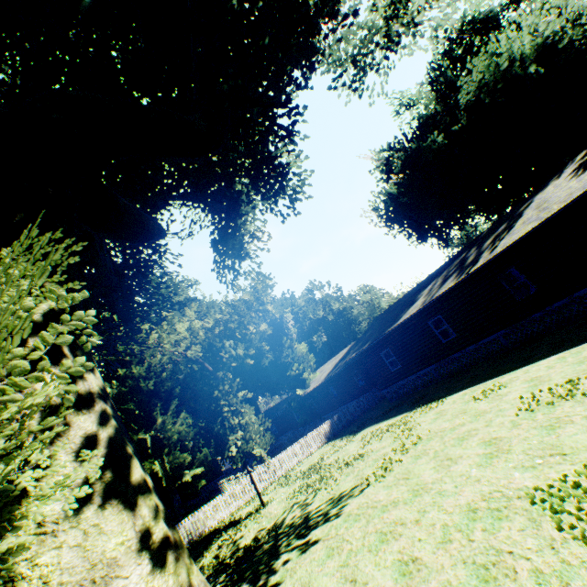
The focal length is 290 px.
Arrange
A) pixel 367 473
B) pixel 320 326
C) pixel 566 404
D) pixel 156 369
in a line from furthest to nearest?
1. pixel 320 326
2. pixel 156 369
3. pixel 367 473
4. pixel 566 404

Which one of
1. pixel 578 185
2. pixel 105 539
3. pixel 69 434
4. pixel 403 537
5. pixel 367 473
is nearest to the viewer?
pixel 105 539

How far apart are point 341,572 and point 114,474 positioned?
479 cm

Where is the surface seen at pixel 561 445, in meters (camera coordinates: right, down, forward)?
(5.09, 2.88, 5.57)

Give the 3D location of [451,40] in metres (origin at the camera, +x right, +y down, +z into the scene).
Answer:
(16.14, -25.77, 29.94)

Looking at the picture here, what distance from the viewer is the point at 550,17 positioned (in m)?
21.6

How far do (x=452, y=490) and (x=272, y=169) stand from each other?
59.8 feet

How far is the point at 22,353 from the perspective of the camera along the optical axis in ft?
5.76

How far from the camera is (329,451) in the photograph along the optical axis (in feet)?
61.1

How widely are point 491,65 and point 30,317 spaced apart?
3302 centimetres

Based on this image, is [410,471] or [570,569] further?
[410,471]

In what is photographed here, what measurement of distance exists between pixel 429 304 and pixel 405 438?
8996 millimetres

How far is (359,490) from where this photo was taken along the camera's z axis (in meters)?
9.54

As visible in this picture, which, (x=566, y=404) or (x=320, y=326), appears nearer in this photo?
(x=566, y=404)

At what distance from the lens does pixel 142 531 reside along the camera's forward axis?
4.18 metres

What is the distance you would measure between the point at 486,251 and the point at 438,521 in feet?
48.4

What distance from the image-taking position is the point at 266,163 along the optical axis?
17531mm

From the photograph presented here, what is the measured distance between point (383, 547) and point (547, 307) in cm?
1457

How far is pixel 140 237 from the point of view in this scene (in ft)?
41.9

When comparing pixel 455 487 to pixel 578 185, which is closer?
pixel 455 487

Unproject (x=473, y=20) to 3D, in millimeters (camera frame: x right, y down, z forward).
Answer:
(18383, -27833, 29938)

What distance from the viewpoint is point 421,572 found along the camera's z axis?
4.59 m

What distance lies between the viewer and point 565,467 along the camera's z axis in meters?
4.95
